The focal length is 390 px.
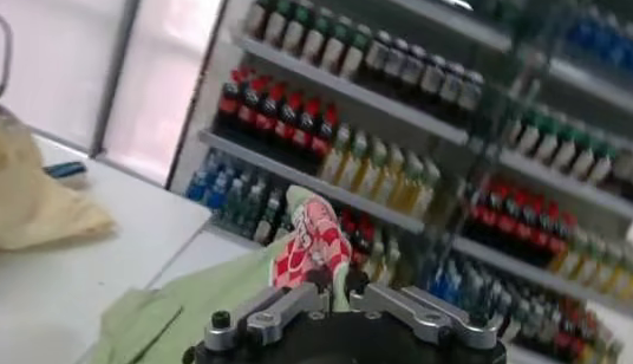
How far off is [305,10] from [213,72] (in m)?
0.367

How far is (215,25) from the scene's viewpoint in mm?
1181

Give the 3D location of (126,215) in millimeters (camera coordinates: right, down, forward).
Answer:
(-299, 53, 609)

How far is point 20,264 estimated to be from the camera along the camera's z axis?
0.438 meters

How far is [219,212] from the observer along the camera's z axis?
1435 millimetres

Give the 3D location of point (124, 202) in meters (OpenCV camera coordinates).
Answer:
(-0.317, 0.034, 0.637)

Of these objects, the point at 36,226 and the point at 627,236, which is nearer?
the point at 36,226

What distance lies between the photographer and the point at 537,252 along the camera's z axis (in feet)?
4.868

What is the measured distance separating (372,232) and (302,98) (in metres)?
0.592

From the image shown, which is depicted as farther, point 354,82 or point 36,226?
point 354,82

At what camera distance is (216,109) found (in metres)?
1.383

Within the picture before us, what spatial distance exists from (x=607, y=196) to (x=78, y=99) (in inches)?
91.85

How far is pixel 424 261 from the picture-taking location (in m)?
1.373

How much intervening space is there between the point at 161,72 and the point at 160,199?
4.744 feet

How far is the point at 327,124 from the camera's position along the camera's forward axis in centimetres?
136.8

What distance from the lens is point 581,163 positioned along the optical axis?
1.398 meters

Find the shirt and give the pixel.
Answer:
(177, 326)

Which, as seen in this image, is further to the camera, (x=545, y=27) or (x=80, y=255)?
(x=545, y=27)
